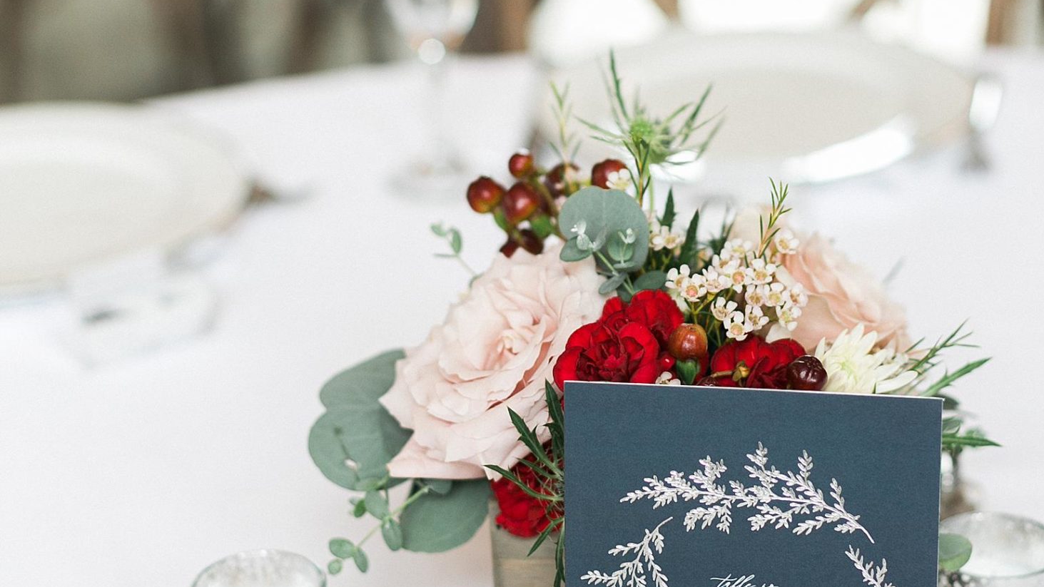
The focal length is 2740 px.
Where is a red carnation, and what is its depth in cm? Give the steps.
Pixel: (621, 343)
Opposite edges: (554, 379), (678, 312)
Apparent size = sqrt((678 - 554)^2 + (379 - 312)^2) = 141 px
True size: about 5.2 cm
Distance = focal length * true size / apparent size = 2740 * 5.2 / 141 = 101.0 cm
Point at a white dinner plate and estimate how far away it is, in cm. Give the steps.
Pixel: (793, 100)
Opposite edges: (559, 82), (965, 115)
Apparent size = sqrt((965 - 559)^2 + (115 - 82)^2) = 407 px
True size: about 24.0 cm
Distance = focal length * true size / apparent size = 2740 * 24.0 / 407 = 161.6 cm
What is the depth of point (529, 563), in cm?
106.1
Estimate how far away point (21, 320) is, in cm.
143.2
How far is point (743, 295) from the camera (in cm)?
101.3
